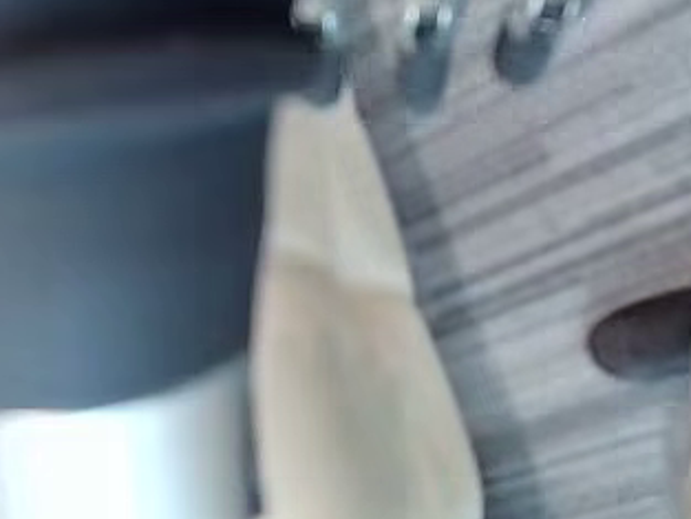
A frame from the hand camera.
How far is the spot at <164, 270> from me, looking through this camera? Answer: approximately 2.8 inches
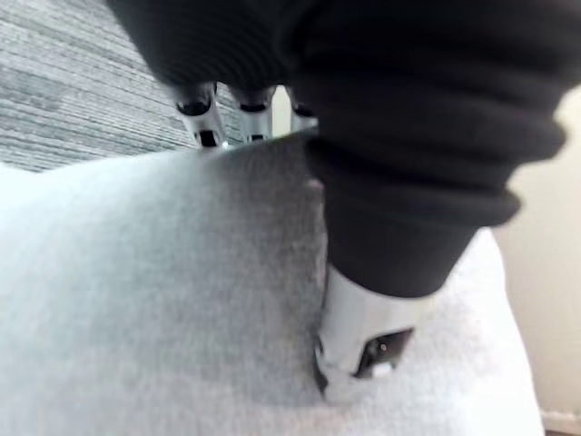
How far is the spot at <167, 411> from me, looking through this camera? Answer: approximately 3.5 inches
